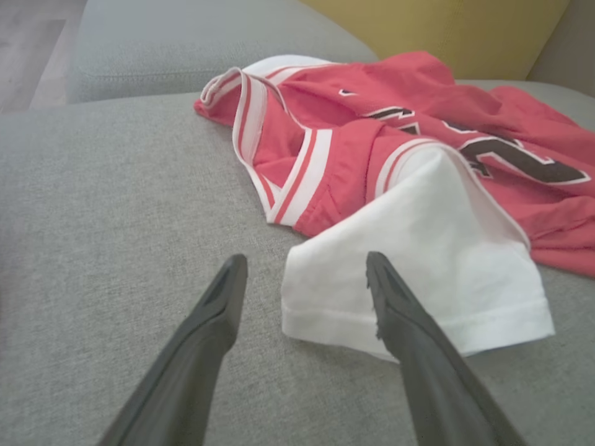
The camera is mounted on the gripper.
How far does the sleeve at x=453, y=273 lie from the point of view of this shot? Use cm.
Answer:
12.9 cm
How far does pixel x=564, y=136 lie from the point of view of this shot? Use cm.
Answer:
23.6 cm
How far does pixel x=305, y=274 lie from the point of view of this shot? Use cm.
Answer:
11.5 cm
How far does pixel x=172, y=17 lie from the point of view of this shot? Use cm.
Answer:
53.6 cm
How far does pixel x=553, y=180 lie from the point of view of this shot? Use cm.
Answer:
19.6 cm
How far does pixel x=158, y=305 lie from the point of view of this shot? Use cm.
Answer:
13.8 cm
